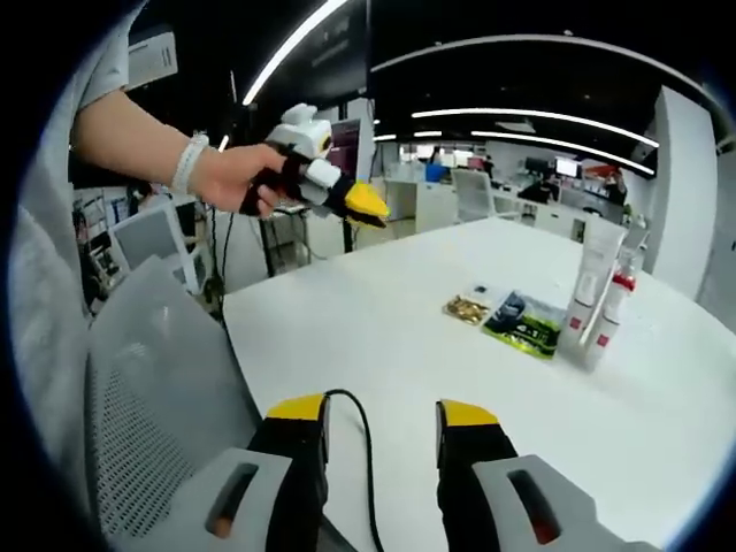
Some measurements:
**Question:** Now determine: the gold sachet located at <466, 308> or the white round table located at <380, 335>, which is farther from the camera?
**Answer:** the gold sachet

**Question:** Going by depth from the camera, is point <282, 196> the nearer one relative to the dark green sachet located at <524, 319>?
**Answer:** yes

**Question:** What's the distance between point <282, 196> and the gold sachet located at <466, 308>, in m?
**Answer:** 0.318 metres

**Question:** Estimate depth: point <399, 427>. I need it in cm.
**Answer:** 20.2 centimetres

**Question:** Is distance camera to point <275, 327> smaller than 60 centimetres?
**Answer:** yes

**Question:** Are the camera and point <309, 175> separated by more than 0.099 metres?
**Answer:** yes

